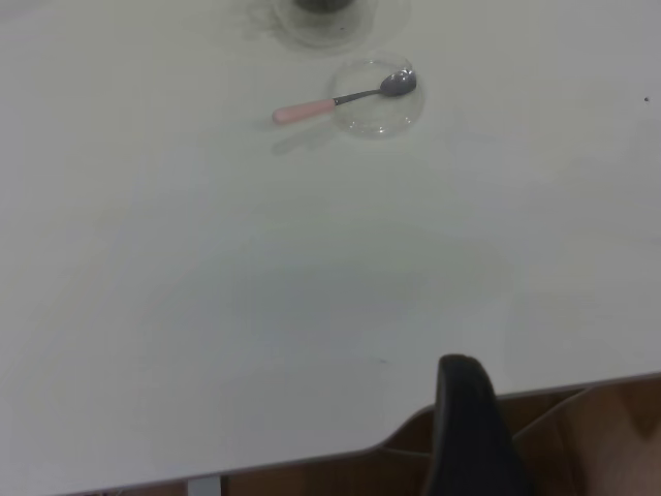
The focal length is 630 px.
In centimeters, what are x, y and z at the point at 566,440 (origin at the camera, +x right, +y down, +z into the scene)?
(44.8, 36.3, 125.0)

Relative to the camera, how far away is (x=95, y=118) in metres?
0.58

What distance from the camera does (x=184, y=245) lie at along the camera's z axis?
0.52 meters

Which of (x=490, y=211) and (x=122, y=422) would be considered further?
(x=490, y=211)

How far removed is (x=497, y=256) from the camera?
0.51 m

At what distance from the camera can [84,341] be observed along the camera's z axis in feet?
1.59

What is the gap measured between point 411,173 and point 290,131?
11.5cm

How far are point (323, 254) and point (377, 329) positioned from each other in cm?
7.6

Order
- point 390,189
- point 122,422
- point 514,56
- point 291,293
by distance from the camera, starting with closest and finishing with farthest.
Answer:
point 122,422 → point 291,293 → point 390,189 → point 514,56

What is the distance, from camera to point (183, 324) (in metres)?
0.49

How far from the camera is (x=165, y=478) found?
44.5 cm

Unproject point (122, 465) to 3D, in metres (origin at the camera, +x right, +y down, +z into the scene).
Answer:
(-0.151, 0.147, 0.447)

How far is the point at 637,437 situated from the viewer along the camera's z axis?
1.25m

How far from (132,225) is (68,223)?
2.10 inches

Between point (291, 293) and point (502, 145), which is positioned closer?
point (291, 293)

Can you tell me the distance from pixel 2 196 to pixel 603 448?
1.15 metres

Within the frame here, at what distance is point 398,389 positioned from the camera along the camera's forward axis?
0.47 m

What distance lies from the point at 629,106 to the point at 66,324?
1.670 feet

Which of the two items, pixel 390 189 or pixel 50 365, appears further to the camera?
pixel 390 189

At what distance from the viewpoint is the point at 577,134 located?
1.824 feet

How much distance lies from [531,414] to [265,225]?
93.5cm

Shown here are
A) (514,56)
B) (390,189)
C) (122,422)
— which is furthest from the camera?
(514,56)

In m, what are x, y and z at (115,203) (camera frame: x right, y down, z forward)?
(-0.188, -0.044, 0.538)
